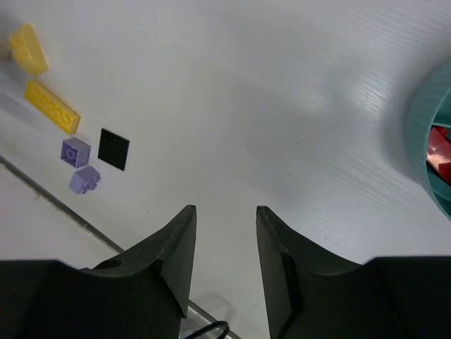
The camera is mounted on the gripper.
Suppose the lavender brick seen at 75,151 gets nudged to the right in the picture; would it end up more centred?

yes

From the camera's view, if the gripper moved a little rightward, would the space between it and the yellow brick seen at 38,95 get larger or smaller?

larger

